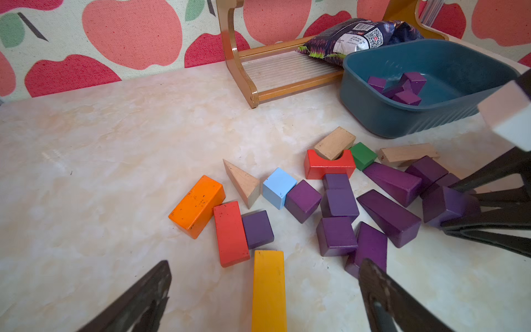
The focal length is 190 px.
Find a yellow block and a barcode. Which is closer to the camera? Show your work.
Yellow block: at (270, 321), depth ≈ 15.2 cm
Barcode: at (362, 26), depth ≈ 36.9 cm
Comparison: 15.2 < 36.9
Answer: yellow block
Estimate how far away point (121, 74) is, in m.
0.442
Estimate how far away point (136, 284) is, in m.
0.077
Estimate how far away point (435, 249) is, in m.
0.200
